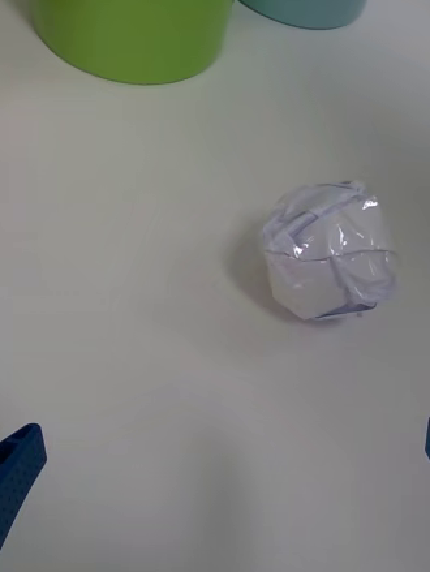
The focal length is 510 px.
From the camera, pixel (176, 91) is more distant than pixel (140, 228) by 68 millimetres.
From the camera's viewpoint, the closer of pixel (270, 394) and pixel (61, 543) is pixel (61, 543).
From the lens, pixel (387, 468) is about 274 millimetres away.
